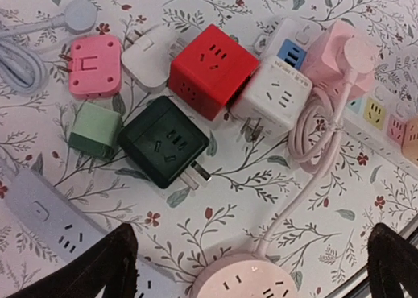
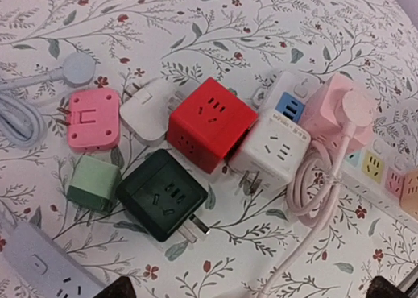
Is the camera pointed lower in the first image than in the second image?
yes
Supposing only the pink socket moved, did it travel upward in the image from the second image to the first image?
yes
